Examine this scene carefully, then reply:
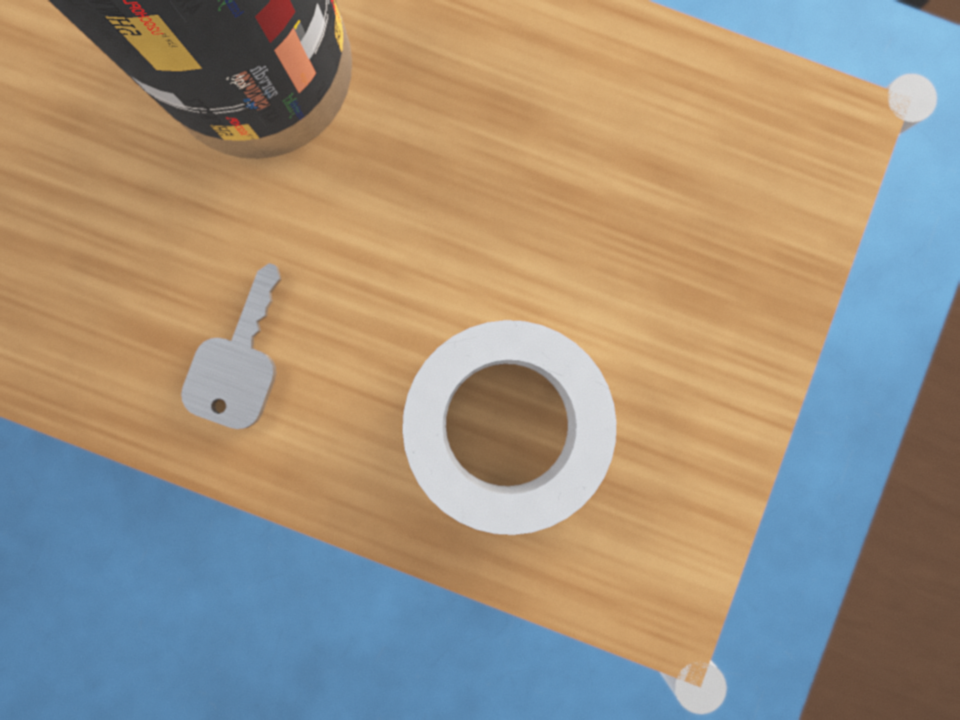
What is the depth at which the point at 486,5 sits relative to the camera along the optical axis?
216mm

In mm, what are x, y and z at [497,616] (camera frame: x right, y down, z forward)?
(12, 169, 530)

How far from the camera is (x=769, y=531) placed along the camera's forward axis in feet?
1.75

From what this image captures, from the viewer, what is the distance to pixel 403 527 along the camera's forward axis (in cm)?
20.8

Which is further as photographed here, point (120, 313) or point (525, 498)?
point (120, 313)

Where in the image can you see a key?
[235,365]

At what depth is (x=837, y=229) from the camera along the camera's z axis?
0.21 meters

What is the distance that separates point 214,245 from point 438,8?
0.09m

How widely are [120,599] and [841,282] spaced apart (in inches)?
19.44

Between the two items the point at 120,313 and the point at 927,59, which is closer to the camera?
the point at 120,313

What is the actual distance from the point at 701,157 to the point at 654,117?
0.65 inches

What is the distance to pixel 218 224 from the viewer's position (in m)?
0.21

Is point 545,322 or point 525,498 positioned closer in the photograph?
point 525,498

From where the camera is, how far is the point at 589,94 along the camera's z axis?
8.46 inches

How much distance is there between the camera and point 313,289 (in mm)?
212

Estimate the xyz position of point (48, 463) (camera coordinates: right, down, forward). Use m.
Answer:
(-0.287, 0.069, 0.535)

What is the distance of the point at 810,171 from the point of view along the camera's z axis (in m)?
0.21

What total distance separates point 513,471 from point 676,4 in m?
0.46
